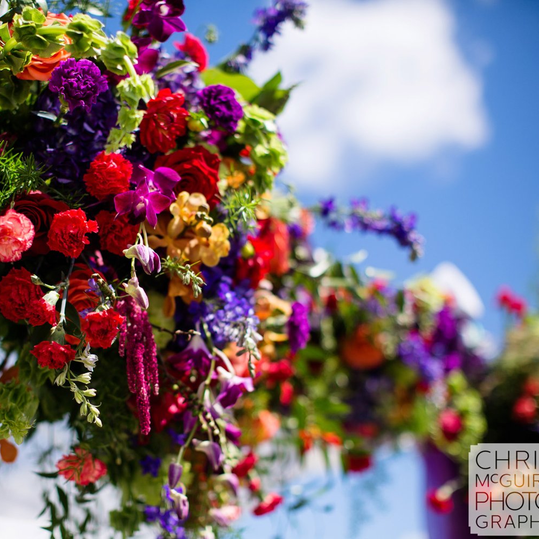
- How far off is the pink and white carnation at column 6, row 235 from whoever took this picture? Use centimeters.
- around 68.8 cm
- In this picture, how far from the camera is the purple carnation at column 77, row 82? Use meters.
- around 0.756 m
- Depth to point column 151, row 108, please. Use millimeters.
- around 832 mm
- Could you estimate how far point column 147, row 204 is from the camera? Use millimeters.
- around 758 mm
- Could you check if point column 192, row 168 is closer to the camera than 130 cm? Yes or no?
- yes
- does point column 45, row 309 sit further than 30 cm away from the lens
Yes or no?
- yes
